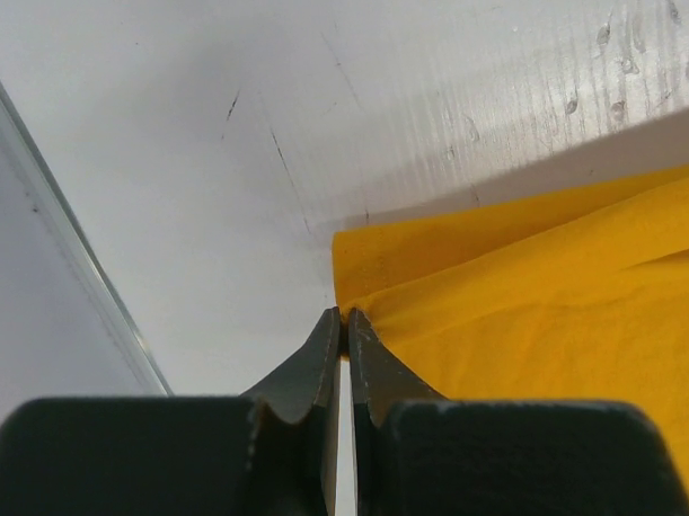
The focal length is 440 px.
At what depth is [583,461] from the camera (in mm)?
30

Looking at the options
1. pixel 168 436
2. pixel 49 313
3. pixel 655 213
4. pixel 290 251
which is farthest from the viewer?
pixel 49 313

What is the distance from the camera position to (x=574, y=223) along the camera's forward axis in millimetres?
154

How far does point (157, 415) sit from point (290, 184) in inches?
6.51

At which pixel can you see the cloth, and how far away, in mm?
(528, 293), 165 mm

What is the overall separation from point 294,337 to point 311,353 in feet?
0.418

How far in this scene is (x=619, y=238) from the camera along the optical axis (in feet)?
0.488

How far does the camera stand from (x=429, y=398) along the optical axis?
0.077 meters

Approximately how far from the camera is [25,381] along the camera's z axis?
0.256m

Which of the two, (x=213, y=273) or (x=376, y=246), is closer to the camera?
(x=376, y=246)

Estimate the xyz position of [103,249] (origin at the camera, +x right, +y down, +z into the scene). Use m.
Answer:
(-0.126, -0.004, 0.231)

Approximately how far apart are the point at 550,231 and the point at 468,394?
0.277 feet

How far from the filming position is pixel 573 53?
0.149 m

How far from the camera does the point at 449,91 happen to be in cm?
16.3

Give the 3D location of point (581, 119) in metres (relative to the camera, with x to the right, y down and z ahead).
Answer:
(0.085, -0.049, 0.157)

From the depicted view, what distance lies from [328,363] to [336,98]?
0.376 ft

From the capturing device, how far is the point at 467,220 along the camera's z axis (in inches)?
6.88

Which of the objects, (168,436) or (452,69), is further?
(452,69)
